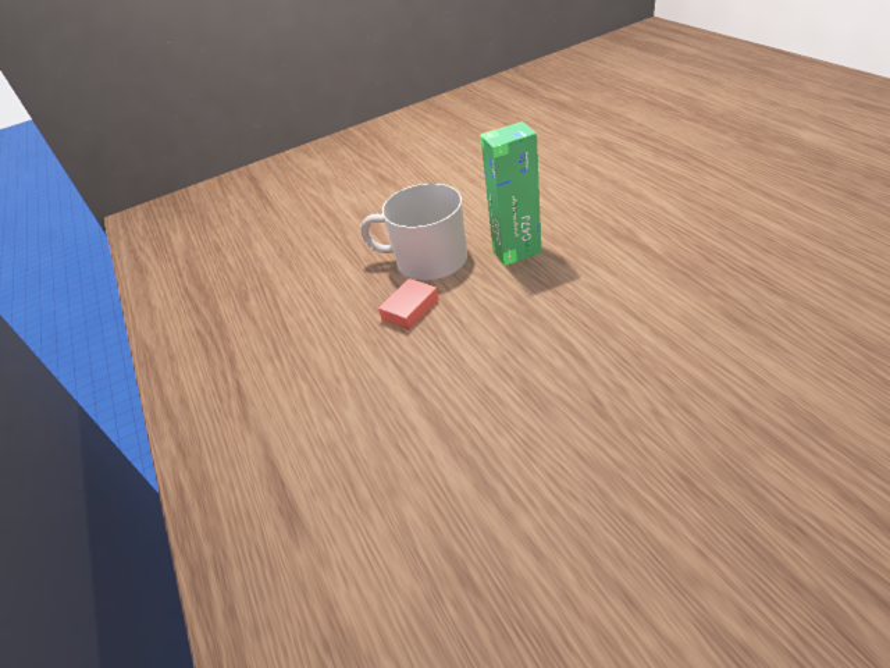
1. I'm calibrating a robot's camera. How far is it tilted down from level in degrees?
43
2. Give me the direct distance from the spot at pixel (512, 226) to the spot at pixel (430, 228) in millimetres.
93
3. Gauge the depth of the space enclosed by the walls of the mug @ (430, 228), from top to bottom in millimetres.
72
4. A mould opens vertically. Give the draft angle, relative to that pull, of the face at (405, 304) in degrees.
90
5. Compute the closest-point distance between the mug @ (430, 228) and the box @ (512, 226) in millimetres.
29
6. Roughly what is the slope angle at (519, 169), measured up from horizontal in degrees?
90
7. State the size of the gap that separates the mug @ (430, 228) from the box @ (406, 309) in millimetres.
19
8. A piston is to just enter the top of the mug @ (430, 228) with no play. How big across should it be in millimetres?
90
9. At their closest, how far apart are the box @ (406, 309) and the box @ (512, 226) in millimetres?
91
